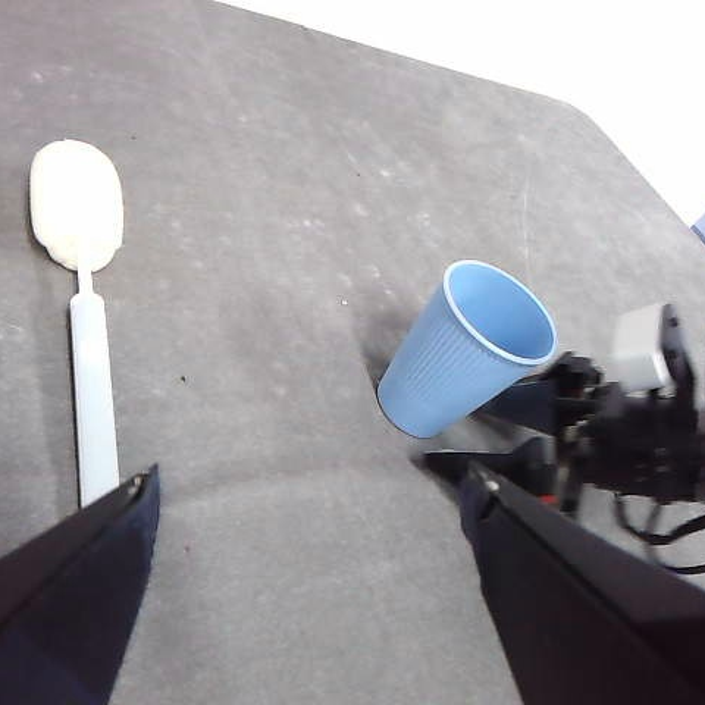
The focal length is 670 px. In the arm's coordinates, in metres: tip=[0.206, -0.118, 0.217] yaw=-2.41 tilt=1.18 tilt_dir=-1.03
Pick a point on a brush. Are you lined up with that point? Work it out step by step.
Brush: at (88, 382)
Spot straight below the gripper: below the picture
Gap right in the picture ≈ -0.046 m
Gap up in the picture ≈ 0.165 m
Picture right, in the arm's axes = (cos(yaw), sin(yaw)) = (cos(-2.41), sin(-2.41)) = (-0.744, -0.668)
Picture up, in the arm's axes = (-sin(yaw), cos(yaw)) = (0.668, -0.744)
Move = gap right · picture right + gap up · picture up = -0.046 · (-0.744, -0.668) + 0.165 · (0.668, -0.744) = (0.144, -0.092) m
Target = tip + move = (0.206, -0.118) + (0.144, -0.092) = (0.350, -0.210) m
Distance to move = √(0.144² + (-0.092)²) = 0.171 m
Lined up (within 0.02 m)? 0.171 ≥ 0.02, so no
